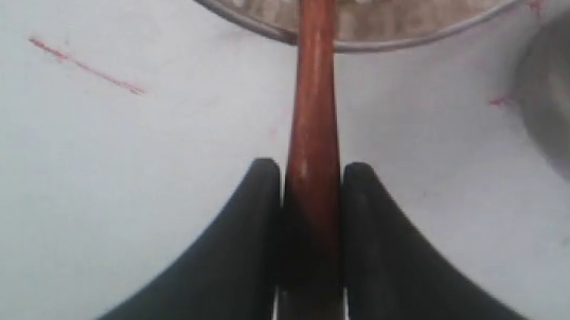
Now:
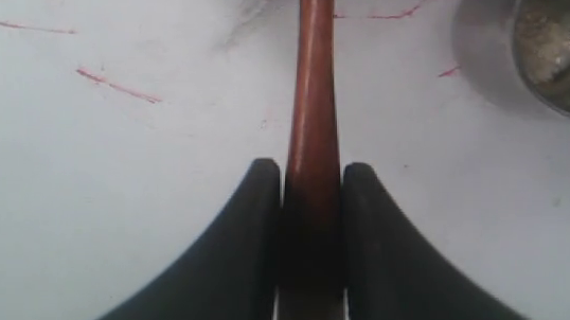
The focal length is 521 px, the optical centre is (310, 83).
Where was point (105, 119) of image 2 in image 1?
[68, 105]
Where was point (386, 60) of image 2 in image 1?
[428, 77]
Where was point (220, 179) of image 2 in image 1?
[209, 187]
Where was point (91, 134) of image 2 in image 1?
[48, 121]
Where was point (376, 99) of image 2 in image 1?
[406, 118]
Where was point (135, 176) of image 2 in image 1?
[103, 174]
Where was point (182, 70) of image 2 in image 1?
[176, 57]
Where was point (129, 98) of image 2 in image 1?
[102, 83]
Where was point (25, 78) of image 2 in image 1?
out of view
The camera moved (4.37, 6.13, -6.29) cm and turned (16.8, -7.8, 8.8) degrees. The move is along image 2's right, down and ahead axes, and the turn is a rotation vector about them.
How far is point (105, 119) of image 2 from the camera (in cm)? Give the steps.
In image 1: (68, 105)
Lens distortion: small
With the camera's turn undone = (68, 105) rotated by (-16.8, 7.8, -8.8) degrees = (155, 292)
Parallax in y = 292 − 119 = 173 px
Pixels from centre = 292 − 83 = 209 px
Depth = (focal length × move down − pixels from centre × move ahead) / parallax = (521 × 6.13 − 209 × (-6.29)) / 173 = (3193.73 − (-1314.61)) / 173 = 4508.34 / 173 = 26.1 cm
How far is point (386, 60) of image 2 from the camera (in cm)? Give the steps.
In image 1: (428, 77)
Lens distortion: small
With the camera's turn undone = (428, 77) rotated by (-16.8, 7.8, -8.8) degrees = (521, 211)
Parallax in y = 211 − 60 = 151 px
Pixels from centre = 211 − 83 = 128 px
Depth = (focal length × move down − pixels from centre × move ahead) / parallax = (521 × 6.13 − 128 × (-6.29)) / 151 = (3193.73 − (-805.12)) / 151 = 3998.85 / 151 = 26.5 cm
